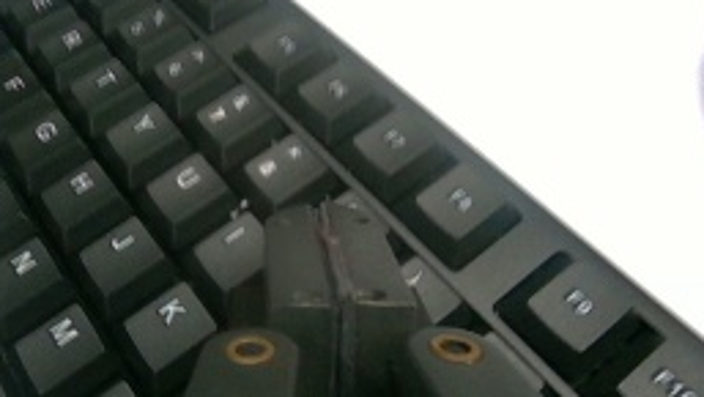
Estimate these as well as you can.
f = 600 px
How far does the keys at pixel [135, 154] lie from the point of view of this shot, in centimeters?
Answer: 12.6 centimeters
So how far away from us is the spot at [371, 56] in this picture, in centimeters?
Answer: 17.4 centimeters
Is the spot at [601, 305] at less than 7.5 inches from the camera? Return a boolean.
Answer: true
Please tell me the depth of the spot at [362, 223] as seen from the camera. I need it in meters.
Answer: 0.098 meters
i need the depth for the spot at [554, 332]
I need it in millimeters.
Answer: 110 millimeters
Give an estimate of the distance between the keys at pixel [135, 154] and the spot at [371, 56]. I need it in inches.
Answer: 3.0 inches
